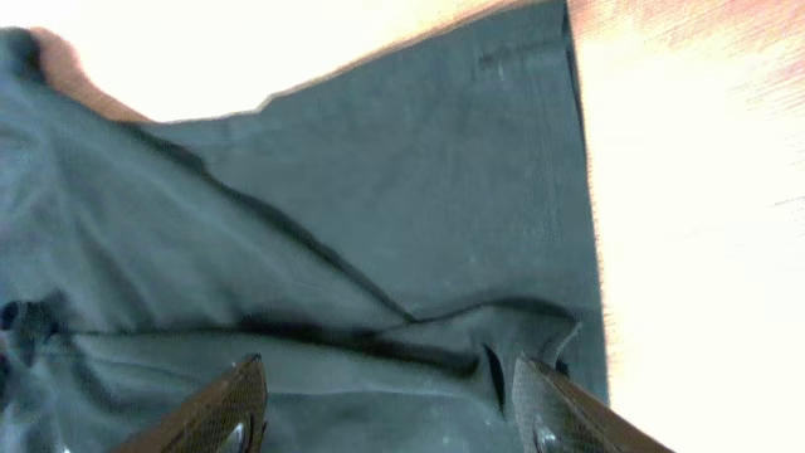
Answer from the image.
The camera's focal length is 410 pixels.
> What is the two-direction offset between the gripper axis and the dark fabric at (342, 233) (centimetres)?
left: 3.5 / down: 3.7
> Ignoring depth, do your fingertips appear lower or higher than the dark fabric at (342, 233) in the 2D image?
lower
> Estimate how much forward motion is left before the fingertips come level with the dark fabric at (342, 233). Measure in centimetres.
15.2
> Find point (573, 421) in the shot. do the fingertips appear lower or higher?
higher
